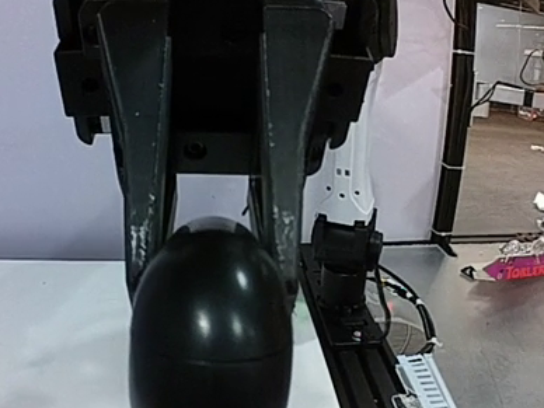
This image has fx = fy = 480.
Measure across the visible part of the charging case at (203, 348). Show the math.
Real span ≈ 2.6 cm
Opposite edges: (129, 348), (292, 348)
Span in the image = 292 − 129 = 163 px
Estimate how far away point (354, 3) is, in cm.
14.0
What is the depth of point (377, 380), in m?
0.505
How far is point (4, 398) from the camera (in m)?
0.478
